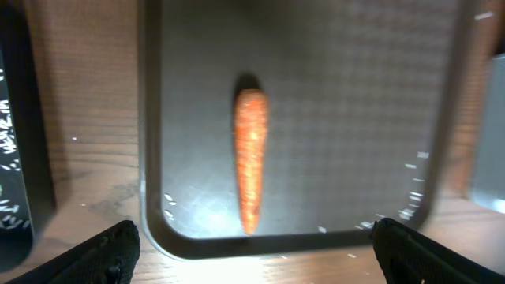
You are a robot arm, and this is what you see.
How far forward must the end effector still travel before its fingertips come level with the carrot at 251,106?
a: 0.315 m
b: 0.515 m
c: 0.193 m
d: 0.118 m
Answer:
d
The carrot at 251,106 - up or down from the tool axis in the wrist image?
a: up
b: down
Answer:
a
